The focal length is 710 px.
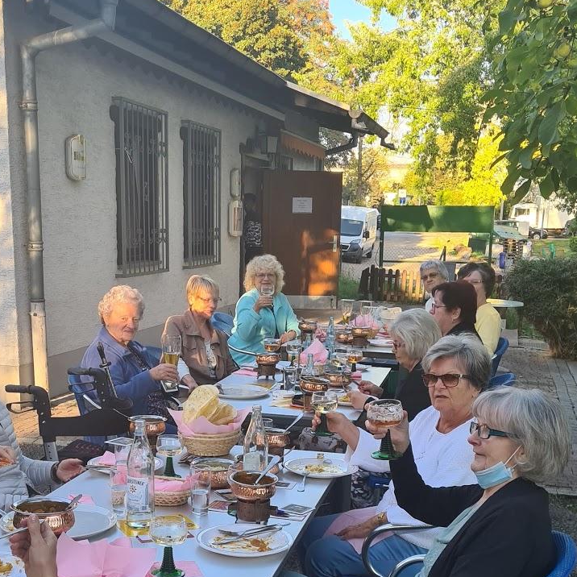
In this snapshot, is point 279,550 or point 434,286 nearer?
point 279,550

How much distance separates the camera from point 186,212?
9.44 meters

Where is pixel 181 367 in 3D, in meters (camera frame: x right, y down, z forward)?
(-0.68, 0.51, 4.54)

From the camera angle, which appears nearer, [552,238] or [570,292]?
[570,292]

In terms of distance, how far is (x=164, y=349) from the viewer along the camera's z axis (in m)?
3.96

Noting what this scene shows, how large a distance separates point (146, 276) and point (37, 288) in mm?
2248

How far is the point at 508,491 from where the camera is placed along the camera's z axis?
203 centimetres

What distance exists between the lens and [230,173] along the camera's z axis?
11058 millimetres

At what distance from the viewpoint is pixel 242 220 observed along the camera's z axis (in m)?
11.7

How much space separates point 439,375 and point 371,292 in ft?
36.8

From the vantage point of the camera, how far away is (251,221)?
41.8 ft

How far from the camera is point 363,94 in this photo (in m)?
22.4

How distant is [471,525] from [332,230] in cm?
979

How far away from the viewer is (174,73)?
8.24 m

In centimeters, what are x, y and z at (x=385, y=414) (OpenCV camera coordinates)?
(38, 50, 285)

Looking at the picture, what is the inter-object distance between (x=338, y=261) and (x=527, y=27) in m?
8.73

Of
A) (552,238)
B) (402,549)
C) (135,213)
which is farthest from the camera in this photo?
(552,238)

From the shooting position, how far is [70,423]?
11.7 ft

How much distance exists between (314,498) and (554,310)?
7.50 m

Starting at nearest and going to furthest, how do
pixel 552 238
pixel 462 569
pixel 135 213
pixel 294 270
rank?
pixel 462 569 < pixel 135 213 < pixel 294 270 < pixel 552 238

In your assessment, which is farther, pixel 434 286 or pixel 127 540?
pixel 434 286

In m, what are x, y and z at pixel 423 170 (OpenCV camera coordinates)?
(4.31, -3.78, 22.99)

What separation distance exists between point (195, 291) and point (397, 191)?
1815 inches
